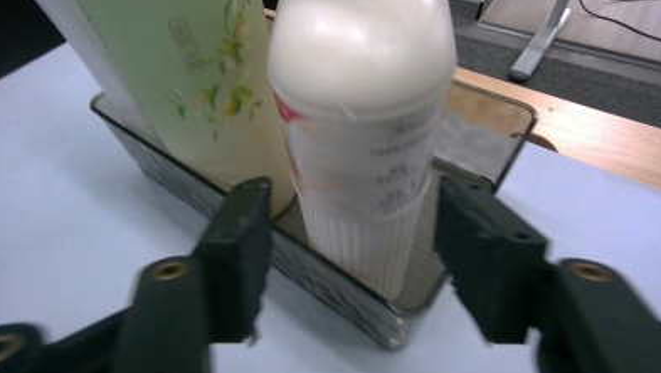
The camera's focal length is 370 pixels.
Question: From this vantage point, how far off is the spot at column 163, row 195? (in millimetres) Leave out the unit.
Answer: 296

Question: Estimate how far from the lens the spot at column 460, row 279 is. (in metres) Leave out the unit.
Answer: 0.089

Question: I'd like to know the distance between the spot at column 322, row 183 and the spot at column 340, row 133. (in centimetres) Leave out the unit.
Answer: 2.8

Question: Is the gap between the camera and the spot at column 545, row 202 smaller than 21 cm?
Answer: No.

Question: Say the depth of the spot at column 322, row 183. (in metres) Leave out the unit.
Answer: 0.124

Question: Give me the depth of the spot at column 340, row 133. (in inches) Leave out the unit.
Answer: 3.9

